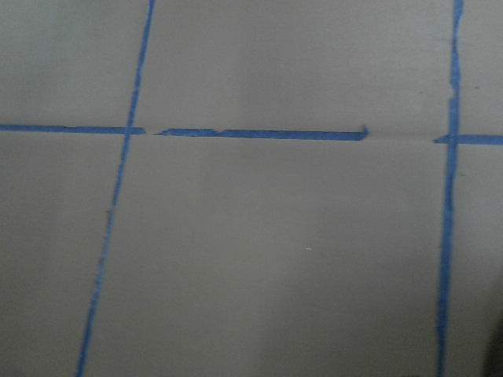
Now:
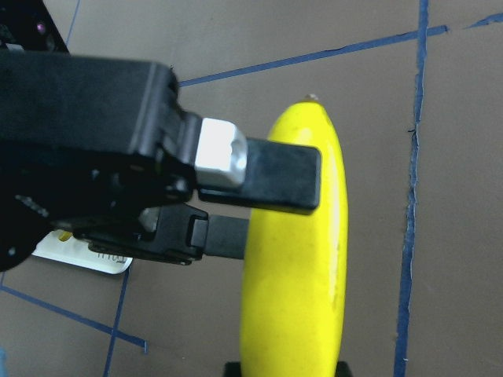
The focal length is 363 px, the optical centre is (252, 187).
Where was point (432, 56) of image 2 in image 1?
[130, 152]
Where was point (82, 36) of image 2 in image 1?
out of view
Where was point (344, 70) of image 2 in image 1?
[73, 148]
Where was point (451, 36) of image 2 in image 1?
[144, 138]
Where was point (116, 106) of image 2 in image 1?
out of view
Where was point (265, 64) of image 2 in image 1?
[14, 126]
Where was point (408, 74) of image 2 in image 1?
[114, 163]
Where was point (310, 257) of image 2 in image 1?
out of view
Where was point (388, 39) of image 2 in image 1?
[105, 129]
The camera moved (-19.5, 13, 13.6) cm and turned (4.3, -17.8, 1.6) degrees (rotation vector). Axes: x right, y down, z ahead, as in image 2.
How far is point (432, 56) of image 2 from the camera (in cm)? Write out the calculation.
Match in image 1: (130, 152)
Lens distortion: small
Without the rotation = (130, 152) rotated by (-4.3, 17.8, -1.6) degrees = (247, 182)
Parallax in x = 247 − 432 = -185 px
Pixels from centre = 247 − 252 = -5 px
Depth = (focal length × move right − pixels from centre × move ahead) / parallax = (363 × (-19.5) − (-5) × 13.6) / (-185) = (-7078.5 − (-68)) / (-185) = -7010.5 / (-185) = 37.9 cm
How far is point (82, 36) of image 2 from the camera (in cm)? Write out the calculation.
Match in image 1: out of view, so can't triangulate
Estimated depth ≈ 84.3 cm
